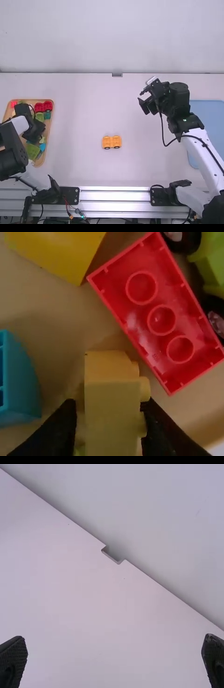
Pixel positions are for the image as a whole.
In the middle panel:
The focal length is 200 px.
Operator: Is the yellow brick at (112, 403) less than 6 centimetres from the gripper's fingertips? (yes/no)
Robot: Yes
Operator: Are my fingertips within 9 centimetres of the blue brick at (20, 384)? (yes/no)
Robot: Yes
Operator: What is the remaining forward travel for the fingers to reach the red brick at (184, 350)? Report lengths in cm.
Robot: 0.7
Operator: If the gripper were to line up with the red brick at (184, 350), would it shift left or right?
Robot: right
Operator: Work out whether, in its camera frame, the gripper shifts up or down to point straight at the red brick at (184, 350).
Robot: up
